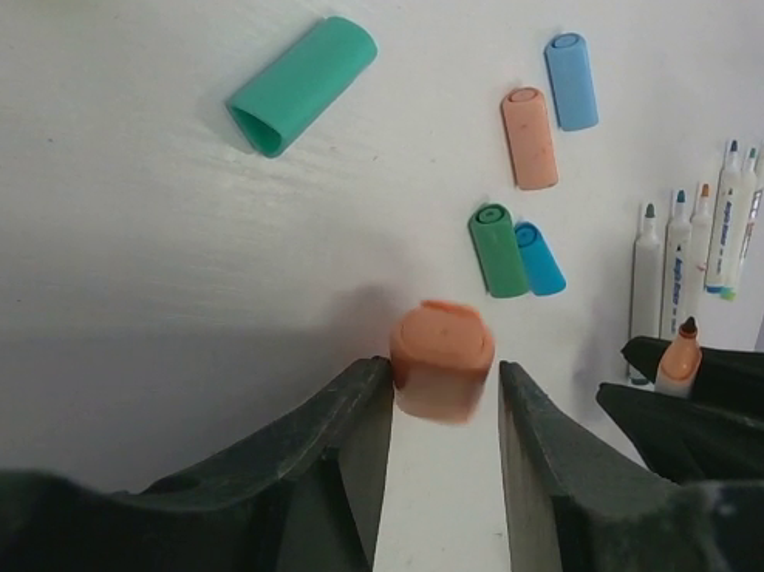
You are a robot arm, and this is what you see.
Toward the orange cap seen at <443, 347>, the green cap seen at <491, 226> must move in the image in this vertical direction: down.
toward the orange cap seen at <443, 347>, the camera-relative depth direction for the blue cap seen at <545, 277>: closer
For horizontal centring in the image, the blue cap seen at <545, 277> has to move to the left.
